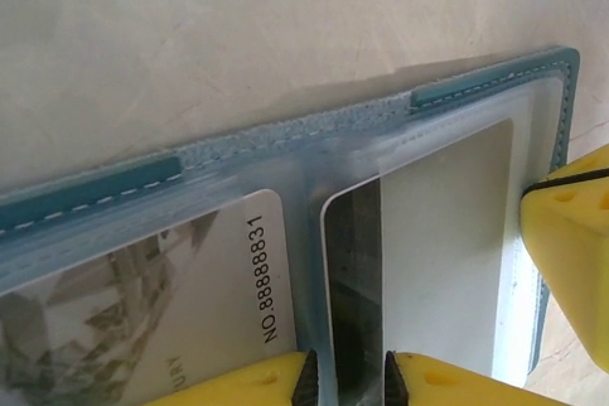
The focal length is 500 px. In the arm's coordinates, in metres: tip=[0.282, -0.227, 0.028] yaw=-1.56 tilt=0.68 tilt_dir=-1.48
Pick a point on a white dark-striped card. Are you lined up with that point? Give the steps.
White dark-striped card: at (443, 252)
Spot straight below the gripper: (350, 377)
Offset right in the image ≈ 0.025 m
Offset up in the image ≈ 0.017 m
Image right, in the arm's axes = (cos(yaw), sin(yaw)) = (cos(-1.56), sin(-1.56)) = (0.011, -1.000)
Image up, in the arm's axes = (-sin(yaw), cos(yaw)) = (1.000, 0.011)
Move = offset right · image right + offset up · image up = 0.025 · (0.011, -1.000) + 0.017 · (1.000, 0.011) = (0.017, -0.025) m
New position = tip + move = (0.282, -0.227) + (0.017, -0.025) = (0.299, -0.252) m
Distance to move = √(0.017² + (-0.025)²) = 0.030 m
Lined up (within 0.02 m)? 0.030 ≥ 0.02, so no
